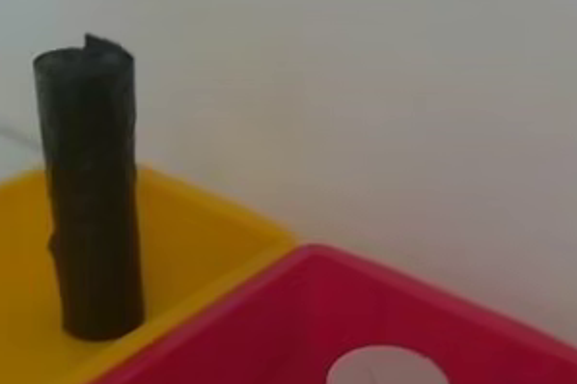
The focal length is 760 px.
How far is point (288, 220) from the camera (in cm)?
49.0
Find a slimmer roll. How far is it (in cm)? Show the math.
Location: (85, 83)
Endpoints: (49, 192), (133, 184)
Apparent size = sqrt((133 - 49)^2 + (192 - 184)^2) = 84 px
Actual size: about 4.1 cm
Depth = focal length * actual size / apparent size = 760 * 4.1 / 84 = 37.1 cm
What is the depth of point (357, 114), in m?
0.433
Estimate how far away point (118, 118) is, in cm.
36.2
